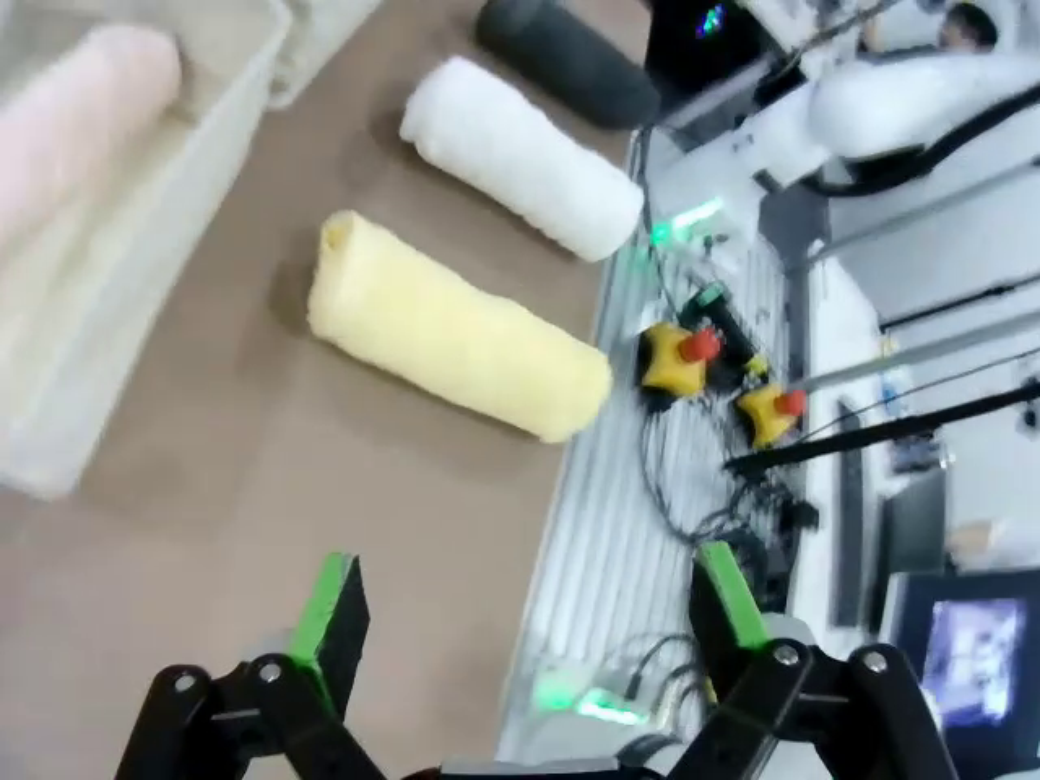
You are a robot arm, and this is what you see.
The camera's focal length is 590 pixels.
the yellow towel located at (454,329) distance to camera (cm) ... 35.9
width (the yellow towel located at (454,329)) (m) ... 0.074
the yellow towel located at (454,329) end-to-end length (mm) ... 214
